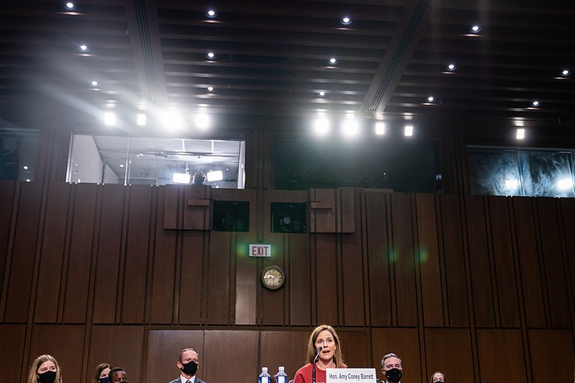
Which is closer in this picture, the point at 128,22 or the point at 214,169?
the point at 128,22

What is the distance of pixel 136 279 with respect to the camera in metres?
9.92

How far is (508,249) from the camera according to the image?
35.0 feet

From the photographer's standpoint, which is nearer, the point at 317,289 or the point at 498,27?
the point at 498,27

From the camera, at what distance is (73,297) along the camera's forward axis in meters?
9.74

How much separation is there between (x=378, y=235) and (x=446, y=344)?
2.16m

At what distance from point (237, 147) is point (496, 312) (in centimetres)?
541

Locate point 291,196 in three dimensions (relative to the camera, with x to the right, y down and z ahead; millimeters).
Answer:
(65, 86, 10689)

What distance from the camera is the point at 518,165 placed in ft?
37.1

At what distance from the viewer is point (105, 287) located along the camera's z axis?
983 centimetres

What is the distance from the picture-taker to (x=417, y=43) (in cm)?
879

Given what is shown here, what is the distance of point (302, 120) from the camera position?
1108cm

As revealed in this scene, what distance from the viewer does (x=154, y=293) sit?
9866 millimetres

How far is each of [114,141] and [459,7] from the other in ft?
20.8

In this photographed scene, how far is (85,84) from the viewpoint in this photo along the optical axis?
10.1m

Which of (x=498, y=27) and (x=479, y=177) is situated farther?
(x=479, y=177)

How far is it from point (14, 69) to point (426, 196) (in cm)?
731

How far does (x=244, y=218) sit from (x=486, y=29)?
496 centimetres

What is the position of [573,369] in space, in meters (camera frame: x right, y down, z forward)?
(4.78, 2.98, 9.99)

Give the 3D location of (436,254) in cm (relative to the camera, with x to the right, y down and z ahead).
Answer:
(262, 111, 1055)

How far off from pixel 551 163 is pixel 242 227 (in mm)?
5978
